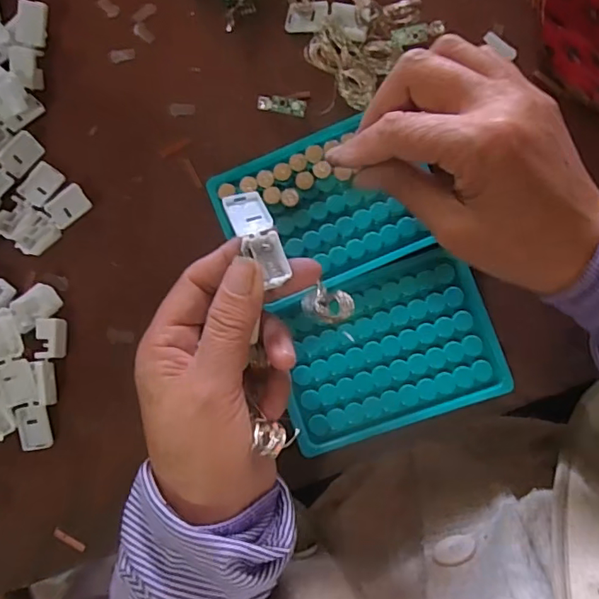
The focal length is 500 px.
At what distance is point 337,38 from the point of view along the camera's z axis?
1.066 feet

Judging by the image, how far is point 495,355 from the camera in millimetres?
298

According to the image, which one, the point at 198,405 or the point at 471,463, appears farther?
the point at 471,463

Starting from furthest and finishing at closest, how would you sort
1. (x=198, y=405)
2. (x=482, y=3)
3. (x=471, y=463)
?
(x=471, y=463) > (x=482, y=3) > (x=198, y=405)

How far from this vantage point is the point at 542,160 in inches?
8.17

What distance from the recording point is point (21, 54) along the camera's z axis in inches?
13.25

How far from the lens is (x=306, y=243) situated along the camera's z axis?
12.26 inches

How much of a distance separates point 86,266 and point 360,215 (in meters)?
0.187

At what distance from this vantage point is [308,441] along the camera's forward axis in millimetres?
302

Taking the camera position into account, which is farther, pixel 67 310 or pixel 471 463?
pixel 471 463

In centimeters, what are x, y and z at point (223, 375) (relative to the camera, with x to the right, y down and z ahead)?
(-3.4, 3.4, 22.0)

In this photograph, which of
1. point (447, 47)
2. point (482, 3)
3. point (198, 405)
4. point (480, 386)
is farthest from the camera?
point (482, 3)

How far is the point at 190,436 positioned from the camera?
21.7 cm

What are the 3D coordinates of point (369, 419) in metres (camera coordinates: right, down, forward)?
(0.043, 0.074, 0.305)

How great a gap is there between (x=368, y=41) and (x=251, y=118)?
0.093 meters

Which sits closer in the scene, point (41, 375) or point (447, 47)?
point (447, 47)

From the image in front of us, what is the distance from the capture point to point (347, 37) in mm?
327

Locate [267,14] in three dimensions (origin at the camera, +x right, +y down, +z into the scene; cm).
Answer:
(-2.2, -19.3, 33.6)

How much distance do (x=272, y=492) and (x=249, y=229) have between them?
0.132 metres

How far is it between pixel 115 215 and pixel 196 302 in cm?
12.6

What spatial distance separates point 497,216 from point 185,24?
0.856 feet

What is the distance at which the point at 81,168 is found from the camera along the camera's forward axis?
0.336m

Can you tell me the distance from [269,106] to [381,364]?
0.182 metres
